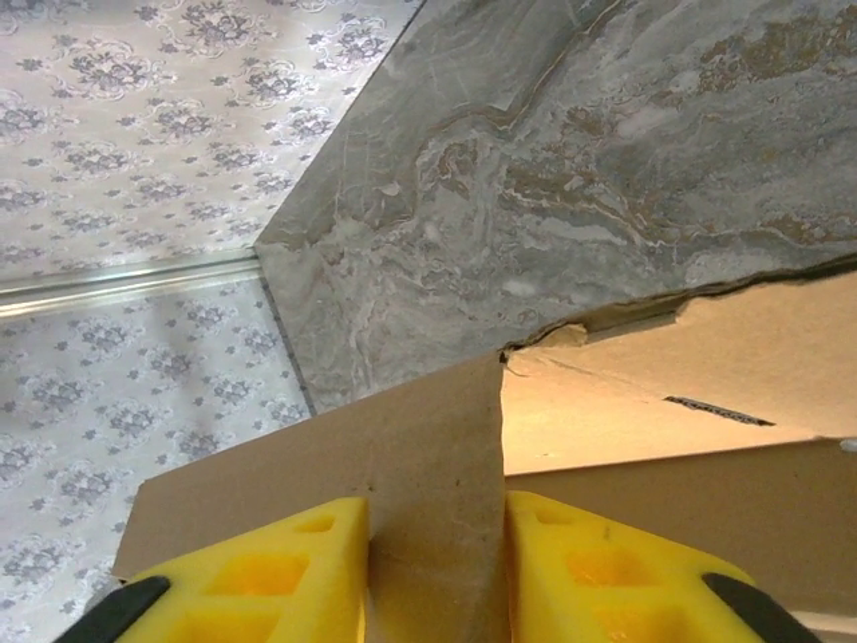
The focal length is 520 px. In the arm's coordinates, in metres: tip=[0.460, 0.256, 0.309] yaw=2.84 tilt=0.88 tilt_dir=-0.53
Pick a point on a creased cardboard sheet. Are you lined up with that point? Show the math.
Creased cardboard sheet: pixel (415, 448)
Where the gripper would land, going straight down: (436, 520)
Gap right in the picture ≈ -0.010 m
Gap up in the picture ≈ 0.009 m
Picture right, in the arm's axes = (cos(yaw), sin(yaw)) = (cos(2.84), sin(2.84)) = (-0.955, 0.297)
Picture up, in the arm's axes = (-sin(yaw), cos(yaw)) = (-0.297, -0.955)
Move = gap right × picture right + gap up × picture up = -0.010 × (-0.955, 0.297) + 0.009 × (-0.297, -0.955) = (0.007, -0.012) m
Goal = tip + move = (0.460, 0.256) + (0.007, -0.012) = (0.467, 0.244) m
Distance to move = √(0.007² + (-0.012)²) = 0.014 m
Lined up (within 0.02 m)? 0.014 < 0.02, so yes
